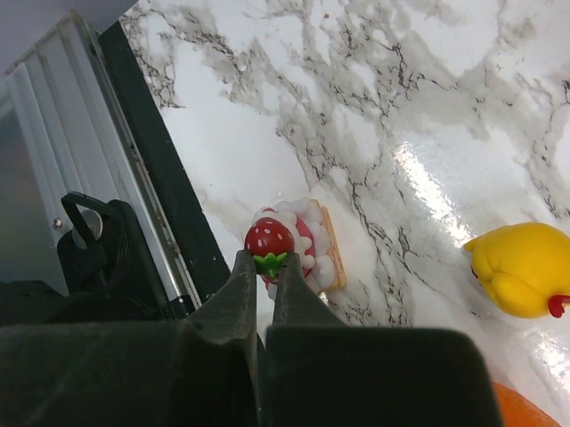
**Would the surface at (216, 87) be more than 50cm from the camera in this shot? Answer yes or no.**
No.

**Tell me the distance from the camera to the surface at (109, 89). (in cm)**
29.6

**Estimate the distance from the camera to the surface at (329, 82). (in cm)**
22.0

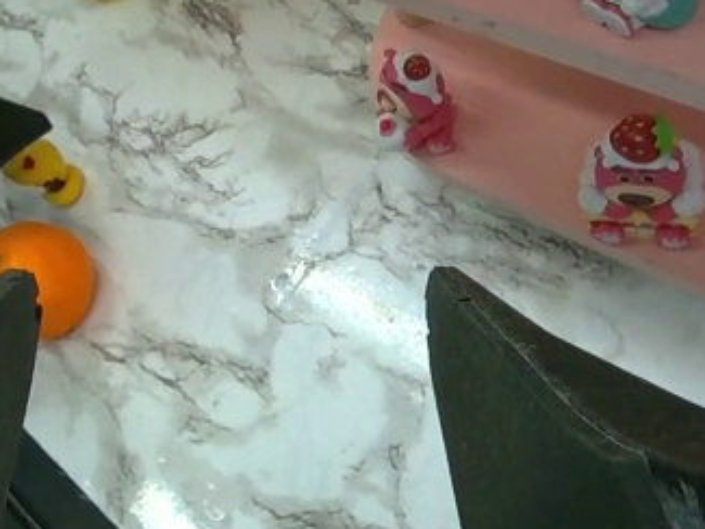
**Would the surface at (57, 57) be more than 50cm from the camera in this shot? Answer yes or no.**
Yes.

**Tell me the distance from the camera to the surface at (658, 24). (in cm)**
25.9

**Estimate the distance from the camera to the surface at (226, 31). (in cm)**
59.3

